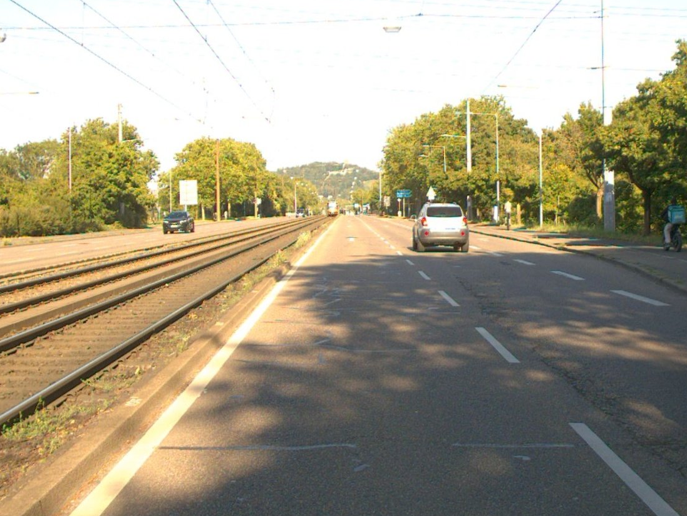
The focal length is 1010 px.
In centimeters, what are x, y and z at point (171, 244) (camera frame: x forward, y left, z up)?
(4604, 777, 61)

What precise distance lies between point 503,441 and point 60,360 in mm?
6624

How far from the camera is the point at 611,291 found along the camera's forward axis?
62.5 ft

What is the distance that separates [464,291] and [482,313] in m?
3.95

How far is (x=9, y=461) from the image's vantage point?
6.90 metres

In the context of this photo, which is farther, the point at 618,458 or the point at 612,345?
the point at 612,345

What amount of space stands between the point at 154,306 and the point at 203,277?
7935 millimetres

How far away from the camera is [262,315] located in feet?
49.5

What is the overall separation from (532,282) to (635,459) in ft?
49.3

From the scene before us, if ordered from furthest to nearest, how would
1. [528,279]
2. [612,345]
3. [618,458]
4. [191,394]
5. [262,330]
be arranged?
[528,279]
[262,330]
[612,345]
[191,394]
[618,458]

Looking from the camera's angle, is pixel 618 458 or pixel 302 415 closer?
pixel 618 458

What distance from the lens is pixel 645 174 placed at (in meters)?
39.6

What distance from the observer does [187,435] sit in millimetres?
7210

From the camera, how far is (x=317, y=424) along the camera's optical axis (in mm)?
7625

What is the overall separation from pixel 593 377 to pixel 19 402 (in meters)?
5.27

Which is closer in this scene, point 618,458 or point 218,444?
point 618,458

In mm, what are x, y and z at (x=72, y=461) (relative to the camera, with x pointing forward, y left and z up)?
(6043, 1581, -1127)

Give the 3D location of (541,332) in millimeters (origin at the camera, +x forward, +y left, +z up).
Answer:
(12871, -2528, -907)

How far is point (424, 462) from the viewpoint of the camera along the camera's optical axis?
6341 millimetres

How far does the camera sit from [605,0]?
1826 inches

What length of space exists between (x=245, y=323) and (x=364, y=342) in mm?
2564

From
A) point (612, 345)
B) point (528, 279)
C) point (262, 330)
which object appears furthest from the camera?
point (528, 279)

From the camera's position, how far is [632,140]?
39.6 metres
